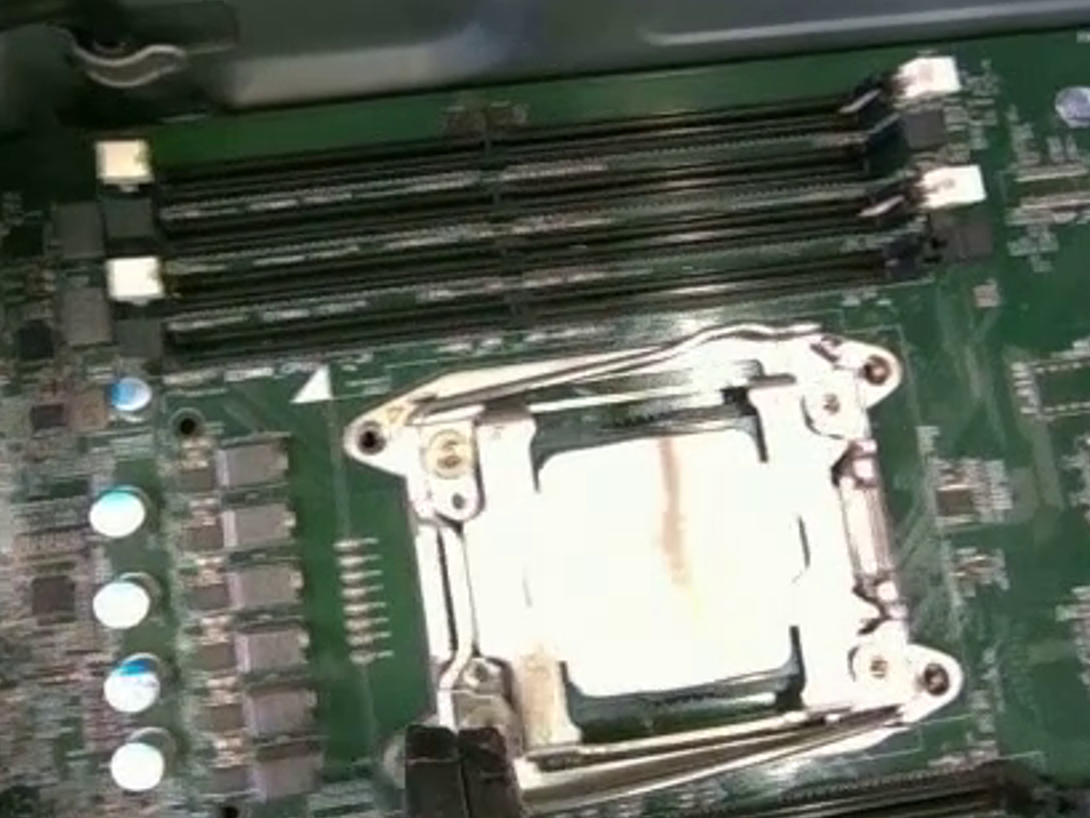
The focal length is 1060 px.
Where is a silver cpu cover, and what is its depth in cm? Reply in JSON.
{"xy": [651, 526], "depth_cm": 18.1}
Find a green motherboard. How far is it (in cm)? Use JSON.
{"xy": [65, 393], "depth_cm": 18.6}
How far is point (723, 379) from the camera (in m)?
0.190
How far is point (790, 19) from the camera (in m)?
0.195
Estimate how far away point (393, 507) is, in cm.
18.6
